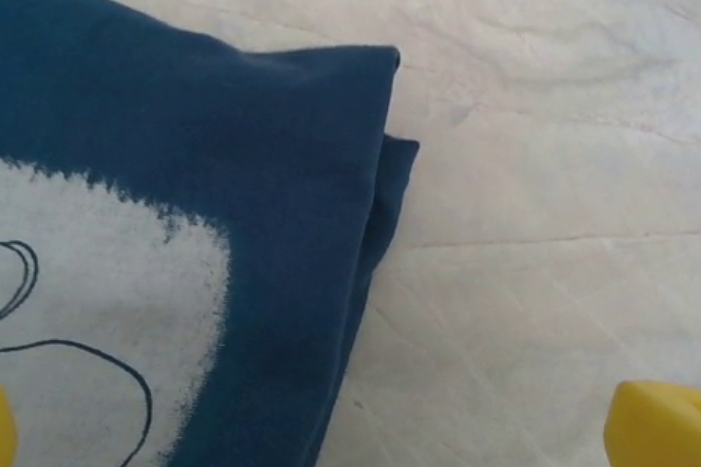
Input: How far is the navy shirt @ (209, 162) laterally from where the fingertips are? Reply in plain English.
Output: Looks like 2.5 centimetres left.
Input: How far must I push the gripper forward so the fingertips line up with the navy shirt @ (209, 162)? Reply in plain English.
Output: The navy shirt @ (209, 162) is 7.4 centimetres ahead.
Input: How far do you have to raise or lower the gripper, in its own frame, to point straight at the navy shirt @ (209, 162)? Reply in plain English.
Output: Estimate: 1.2 centimetres up.
